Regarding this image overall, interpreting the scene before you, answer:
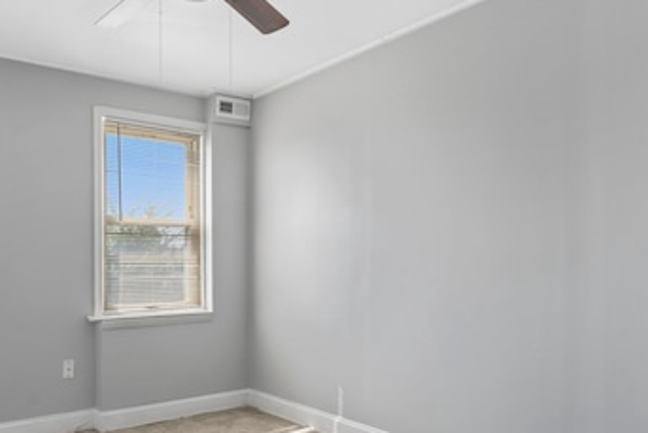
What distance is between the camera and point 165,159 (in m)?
4.32

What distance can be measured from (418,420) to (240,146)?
2545 mm

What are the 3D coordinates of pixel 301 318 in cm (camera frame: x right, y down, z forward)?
(-18, 76, 410)

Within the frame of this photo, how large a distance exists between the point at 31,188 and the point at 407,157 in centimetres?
245

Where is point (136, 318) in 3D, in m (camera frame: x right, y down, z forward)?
(-1.37, 0.74, 3.86)

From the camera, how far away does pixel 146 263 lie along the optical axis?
163 inches

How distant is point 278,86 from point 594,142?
2382 millimetres

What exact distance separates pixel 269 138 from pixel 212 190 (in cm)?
61

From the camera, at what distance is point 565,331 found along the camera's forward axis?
2.73 metres

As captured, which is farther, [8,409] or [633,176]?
[8,409]

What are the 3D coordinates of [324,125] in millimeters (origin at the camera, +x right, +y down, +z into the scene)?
(-26, -624, 4017)

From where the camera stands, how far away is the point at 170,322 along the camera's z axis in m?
4.06

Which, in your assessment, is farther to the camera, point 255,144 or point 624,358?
point 255,144

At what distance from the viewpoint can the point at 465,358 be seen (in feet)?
10.1

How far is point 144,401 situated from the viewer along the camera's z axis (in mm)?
3877

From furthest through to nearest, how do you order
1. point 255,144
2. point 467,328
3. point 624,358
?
point 255,144 → point 467,328 → point 624,358

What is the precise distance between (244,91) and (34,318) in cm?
236

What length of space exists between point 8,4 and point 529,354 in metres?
3.19

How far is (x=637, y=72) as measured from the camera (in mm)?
2603

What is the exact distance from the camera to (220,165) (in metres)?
4.49

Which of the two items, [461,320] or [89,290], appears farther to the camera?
[89,290]

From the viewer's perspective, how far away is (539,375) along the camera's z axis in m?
2.80

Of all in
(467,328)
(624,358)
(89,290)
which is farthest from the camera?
(89,290)
